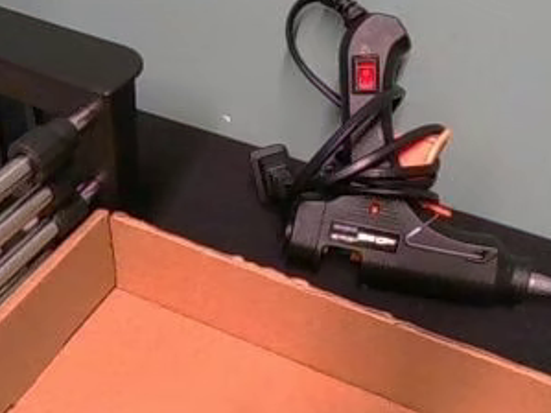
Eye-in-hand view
From the lens, the surface at (428,26) is about 30.1 cm away.
From the lens, the surface at (358,111) is about 29.2 cm away.
From the lens, the surface at (445,247) is about 29.4 cm away.
From the lens, the surface at (50,153) is about 23.9 cm away.
From the lens, the surface at (120,179) is about 27.8 cm away.
